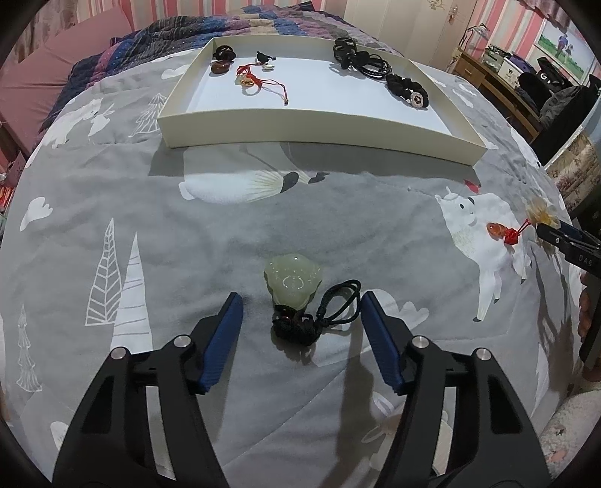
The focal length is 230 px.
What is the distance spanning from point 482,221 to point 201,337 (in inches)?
9.72

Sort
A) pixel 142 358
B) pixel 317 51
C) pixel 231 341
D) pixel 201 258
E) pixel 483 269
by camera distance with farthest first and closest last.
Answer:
pixel 317 51, pixel 483 269, pixel 201 258, pixel 231 341, pixel 142 358

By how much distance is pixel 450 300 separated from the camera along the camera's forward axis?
0.139m

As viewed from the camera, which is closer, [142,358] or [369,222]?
[142,358]

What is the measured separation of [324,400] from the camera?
0.106 metres

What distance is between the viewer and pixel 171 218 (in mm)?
140

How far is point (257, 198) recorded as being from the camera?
0.506 feet

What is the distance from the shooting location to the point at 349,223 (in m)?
0.154

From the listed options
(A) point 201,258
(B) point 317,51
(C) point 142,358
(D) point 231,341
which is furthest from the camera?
(B) point 317,51

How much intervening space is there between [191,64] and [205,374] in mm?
284

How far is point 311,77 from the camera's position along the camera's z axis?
24.4 cm

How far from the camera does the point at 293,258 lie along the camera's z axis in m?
0.138

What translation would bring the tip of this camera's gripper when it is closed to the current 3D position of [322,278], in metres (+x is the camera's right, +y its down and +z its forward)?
(0.014, -0.013, 0.005)

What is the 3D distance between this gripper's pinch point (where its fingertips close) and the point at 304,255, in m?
0.028

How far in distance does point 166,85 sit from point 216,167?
7.45 inches

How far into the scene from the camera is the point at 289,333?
11.4 centimetres

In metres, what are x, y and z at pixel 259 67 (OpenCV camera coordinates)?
(-0.053, -0.232, 0.245)

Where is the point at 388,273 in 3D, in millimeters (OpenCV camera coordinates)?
(57, 21, 142)

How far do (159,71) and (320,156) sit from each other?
29.9cm

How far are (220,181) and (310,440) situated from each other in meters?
0.178

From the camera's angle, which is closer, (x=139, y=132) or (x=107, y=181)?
(x=107, y=181)

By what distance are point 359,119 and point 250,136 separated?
0.088m

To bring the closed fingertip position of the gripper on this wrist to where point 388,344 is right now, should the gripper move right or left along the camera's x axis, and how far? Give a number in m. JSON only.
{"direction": "right", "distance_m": 0.034}

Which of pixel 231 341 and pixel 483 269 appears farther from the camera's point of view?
pixel 483 269

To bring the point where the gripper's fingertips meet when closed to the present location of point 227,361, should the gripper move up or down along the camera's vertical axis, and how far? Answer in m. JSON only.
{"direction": "down", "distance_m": 0.031}

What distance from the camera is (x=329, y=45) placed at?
10.38 inches

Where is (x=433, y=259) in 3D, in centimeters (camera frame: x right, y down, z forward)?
(9.9, 1.4, 15.1)
